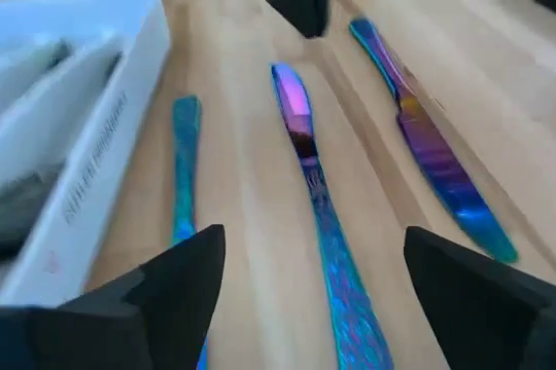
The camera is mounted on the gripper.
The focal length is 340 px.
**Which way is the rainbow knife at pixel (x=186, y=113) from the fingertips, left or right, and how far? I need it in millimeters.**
84mm to the left.

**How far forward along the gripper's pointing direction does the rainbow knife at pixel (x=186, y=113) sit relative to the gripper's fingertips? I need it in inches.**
Close to 5.8in.

